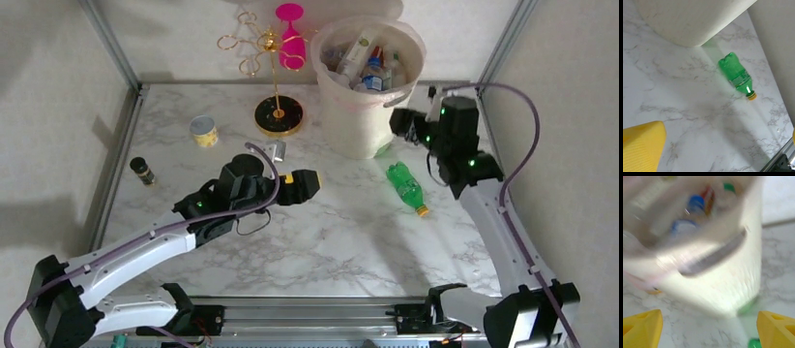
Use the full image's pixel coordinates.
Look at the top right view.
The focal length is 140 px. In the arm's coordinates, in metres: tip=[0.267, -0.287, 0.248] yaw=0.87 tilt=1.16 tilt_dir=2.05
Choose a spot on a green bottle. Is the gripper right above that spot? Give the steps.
Green bottle: pixel (737, 77)
Going straight down, the gripper lands at: (644, 147)
Error right in the picture ≈ 0.181 m
Error up in the picture ≈ 0.198 m
Picture right, in the arm's axes = (cos(yaw), sin(yaw)) = (cos(0.87), sin(0.87)) = (0.645, 0.764)
Picture up, in the arm's axes = (-sin(yaw), cos(yaw)) = (-0.764, 0.645)
Move = error right · picture right + error up · picture up = 0.181 · (0.645, 0.764) + 0.198 · (-0.764, 0.645) = (-0.035, 0.266) m
New position = tip + move = (0.267, -0.287) + (-0.035, 0.266) = (0.232, -0.021) m
Length of the move = √((-0.035)² + 0.266²) = 0.268 m
Lined up (within 0.02 m)? 0.268 ≥ 0.02, so no
